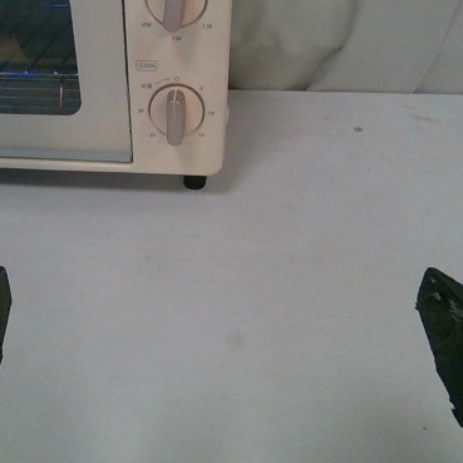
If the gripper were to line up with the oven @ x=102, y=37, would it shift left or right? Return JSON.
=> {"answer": "left"}
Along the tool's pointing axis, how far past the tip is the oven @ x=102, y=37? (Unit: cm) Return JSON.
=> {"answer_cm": 23.2}
